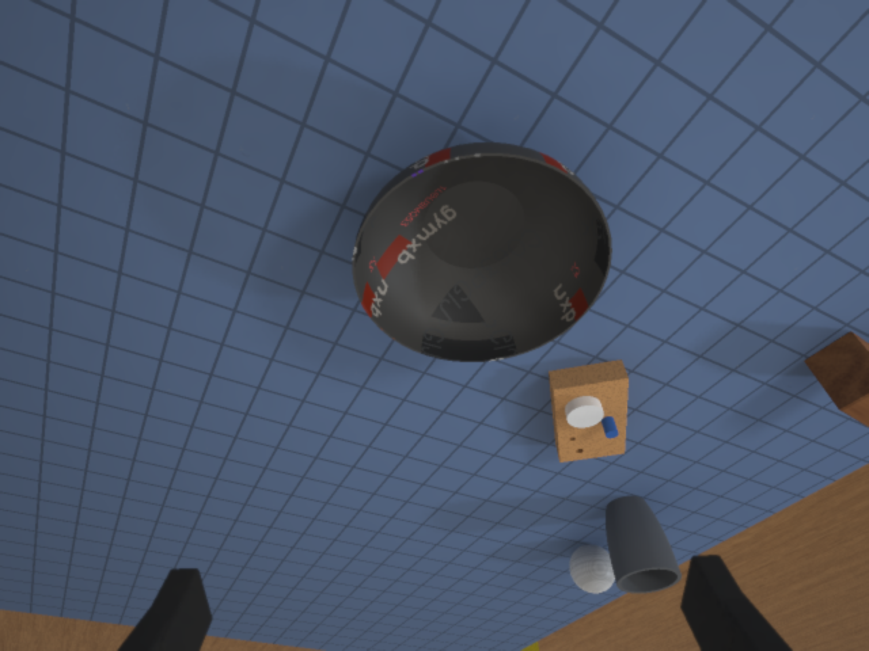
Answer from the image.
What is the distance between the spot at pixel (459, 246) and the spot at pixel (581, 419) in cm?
15.0 cm
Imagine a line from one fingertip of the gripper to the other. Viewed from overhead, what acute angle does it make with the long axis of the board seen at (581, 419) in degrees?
80 deg
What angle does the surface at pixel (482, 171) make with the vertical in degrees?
62 deg
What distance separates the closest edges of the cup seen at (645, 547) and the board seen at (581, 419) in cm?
8.9 cm
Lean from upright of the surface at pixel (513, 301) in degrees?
49 deg
